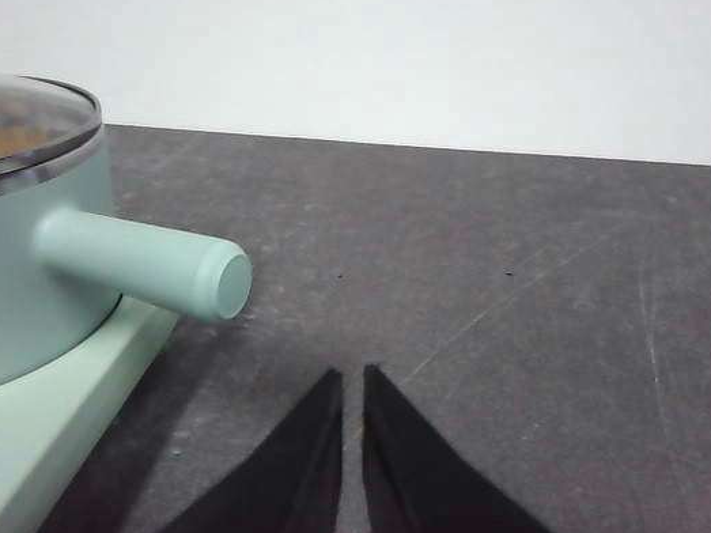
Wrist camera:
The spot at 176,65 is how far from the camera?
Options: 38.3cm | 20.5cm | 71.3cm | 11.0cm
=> 71.3cm
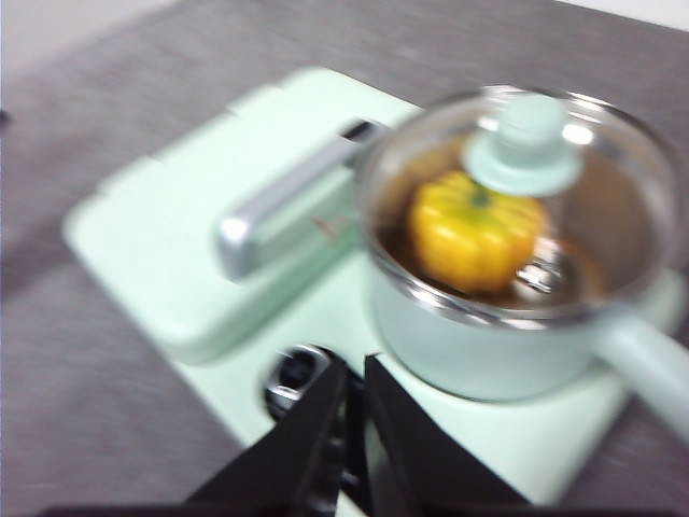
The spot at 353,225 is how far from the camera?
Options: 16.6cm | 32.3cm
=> 32.3cm
